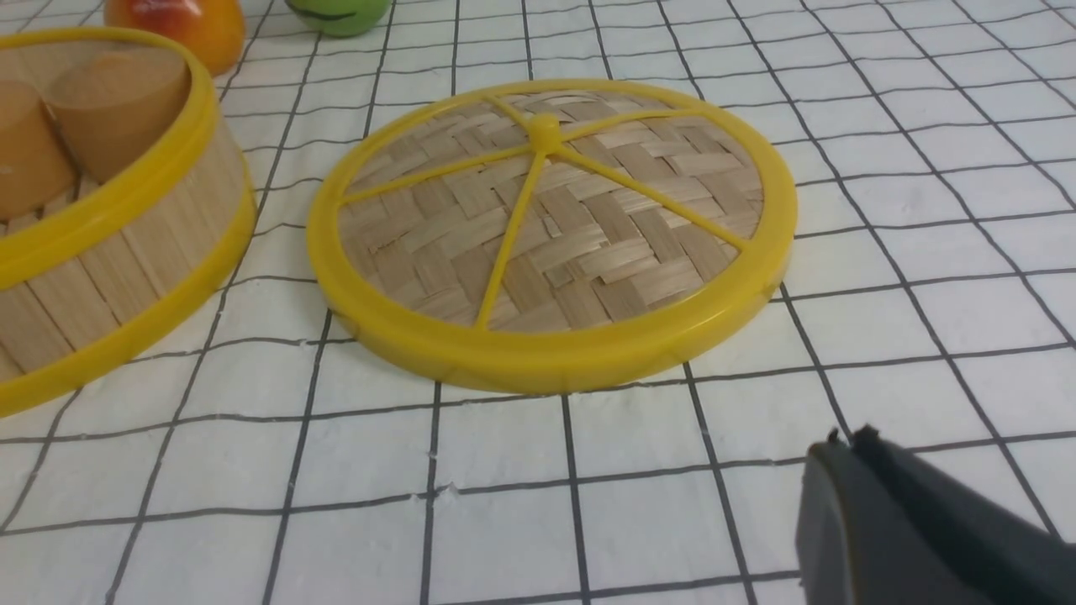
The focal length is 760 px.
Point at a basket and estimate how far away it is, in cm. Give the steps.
Pixel: (551, 228)
Edge pixels: (308, 236), (792, 236)
Size in pixels = 792 − 308 = 484 px
Real size ≈ 21.3 cm
Depth = focal length × real size ÷ size in pixels = 760 × 21.3 ÷ 484 = 33.4 cm
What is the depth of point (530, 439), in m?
0.276
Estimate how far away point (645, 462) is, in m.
0.264
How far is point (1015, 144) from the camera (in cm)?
37.4
